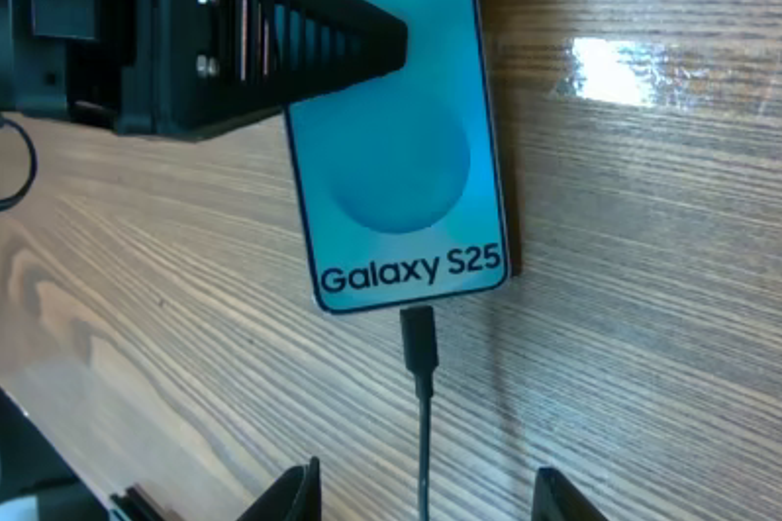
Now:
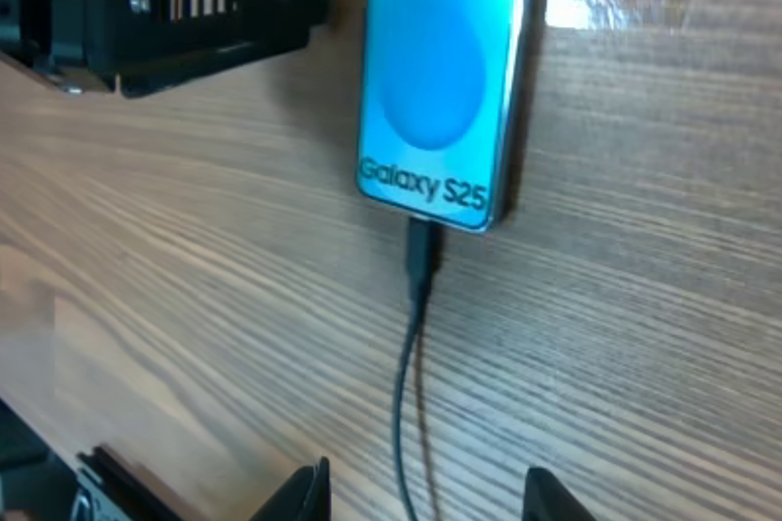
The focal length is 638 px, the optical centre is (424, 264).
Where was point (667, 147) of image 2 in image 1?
[738, 239]
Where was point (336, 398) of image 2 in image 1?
[373, 466]
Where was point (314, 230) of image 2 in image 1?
hidden
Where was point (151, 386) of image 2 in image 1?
[186, 434]
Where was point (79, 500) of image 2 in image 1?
out of view
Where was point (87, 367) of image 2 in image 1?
[122, 408]
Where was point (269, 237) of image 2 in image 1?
[308, 297]
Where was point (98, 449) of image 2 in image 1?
[131, 490]
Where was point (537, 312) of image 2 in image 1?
[591, 399]
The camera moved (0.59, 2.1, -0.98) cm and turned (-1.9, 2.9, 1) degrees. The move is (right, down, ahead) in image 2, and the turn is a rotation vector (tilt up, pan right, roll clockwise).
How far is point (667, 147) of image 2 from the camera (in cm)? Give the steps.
In image 1: (738, 239)
Lens distortion: small
With the camera's turn undone = (738, 239) rotated by (1.9, -2.9, -1) degrees = (699, 214)
Shift in y = 214 − 147 = 67 px
Pixels from centre = 214 − 264 = -50 px
Depth = (focal length × move down − pixels from centre × move ahead) ÷ shift = (638 × 2.1 − (-50) × (-0.98)) ÷ 67 = (1339.8 − 49) ÷ 67 = 1290.8 ÷ 67 = 19.3 cm
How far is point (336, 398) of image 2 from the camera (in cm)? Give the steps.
In image 1: (373, 466)
Lens distortion: small
With the camera's turn undone = (373, 466) rotated by (1.9, -2.9, -1) degrees = (344, 445)
Shift in y = 445 − 398 = 47 px
Pixels from centre = 445 − 264 = 181 px
Depth = (focal length × move down − pixels from centre × move ahead) ÷ shift = (638 × 2.1 − 181 × (-0.98)) ÷ 47 = (1339.8 − (-177.38)) ÷ 47 = 1517.18 ÷ 47 = 32.3 cm
